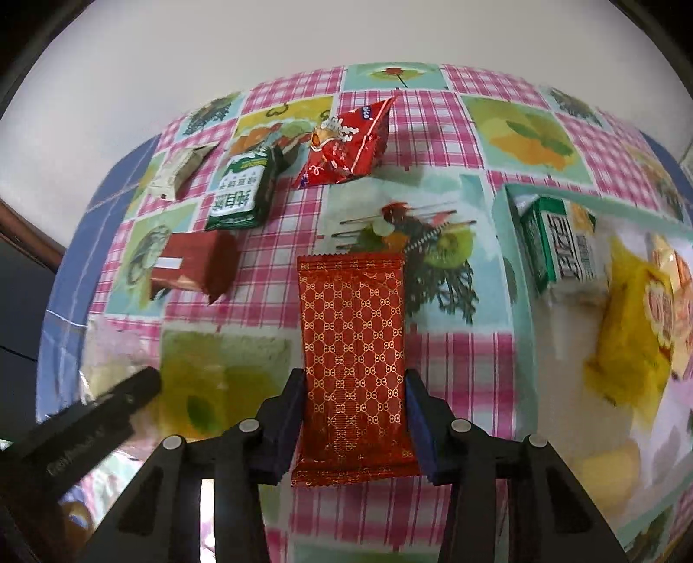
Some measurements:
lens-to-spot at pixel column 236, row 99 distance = 25.5 cm
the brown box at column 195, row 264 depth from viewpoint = 15.5 cm
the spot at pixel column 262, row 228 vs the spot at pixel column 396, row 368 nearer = the spot at pixel column 396, row 368
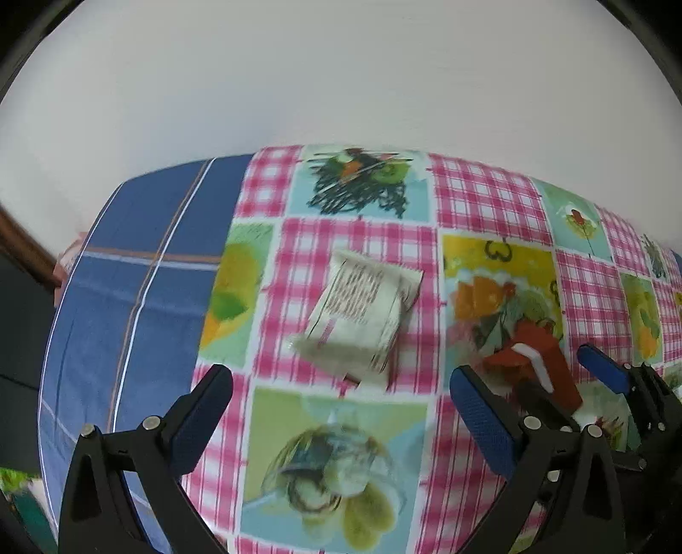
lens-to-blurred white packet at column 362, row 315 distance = 15.5 cm
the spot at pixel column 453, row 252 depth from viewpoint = 18.7 cm
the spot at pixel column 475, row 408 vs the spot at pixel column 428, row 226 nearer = the spot at pixel column 475, row 408
